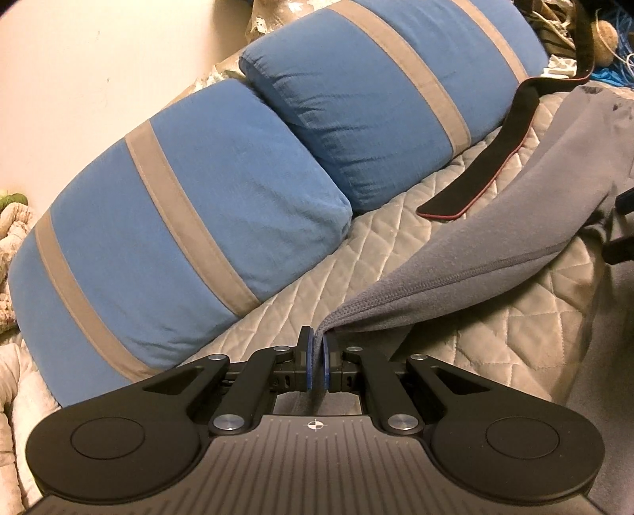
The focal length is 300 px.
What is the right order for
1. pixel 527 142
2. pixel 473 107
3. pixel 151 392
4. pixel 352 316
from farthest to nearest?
1. pixel 473 107
2. pixel 527 142
3. pixel 352 316
4. pixel 151 392

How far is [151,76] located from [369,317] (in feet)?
2.510

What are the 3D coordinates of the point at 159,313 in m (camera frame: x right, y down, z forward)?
(-0.208, 0.063, 0.352)

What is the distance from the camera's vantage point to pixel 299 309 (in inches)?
13.93

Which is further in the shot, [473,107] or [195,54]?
[195,54]

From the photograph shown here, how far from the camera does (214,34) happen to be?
0.531 metres

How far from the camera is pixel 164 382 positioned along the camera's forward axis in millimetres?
78

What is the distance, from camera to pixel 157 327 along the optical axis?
0.355 metres

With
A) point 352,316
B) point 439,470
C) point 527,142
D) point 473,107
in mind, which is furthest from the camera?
point 473,107

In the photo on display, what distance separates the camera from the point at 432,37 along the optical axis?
33.2 cm

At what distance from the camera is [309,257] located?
1.285 ft

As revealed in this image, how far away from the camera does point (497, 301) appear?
200 mm

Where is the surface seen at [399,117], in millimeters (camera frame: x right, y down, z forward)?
(116, -205, 360)

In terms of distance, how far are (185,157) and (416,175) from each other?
0.317 m

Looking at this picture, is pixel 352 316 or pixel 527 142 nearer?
pixel 352 316

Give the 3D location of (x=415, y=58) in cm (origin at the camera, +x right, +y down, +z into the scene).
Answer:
(14.8, -30.7, 33.9)

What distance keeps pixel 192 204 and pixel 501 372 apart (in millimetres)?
366

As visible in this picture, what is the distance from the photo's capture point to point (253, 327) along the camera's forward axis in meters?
0.379

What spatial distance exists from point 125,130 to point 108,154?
0.351 m

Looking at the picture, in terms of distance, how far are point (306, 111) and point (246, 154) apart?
10.0cm

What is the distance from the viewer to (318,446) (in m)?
0.054

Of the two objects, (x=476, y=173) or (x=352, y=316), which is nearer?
(x=352, y=316)

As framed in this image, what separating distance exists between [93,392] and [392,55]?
67.9cm
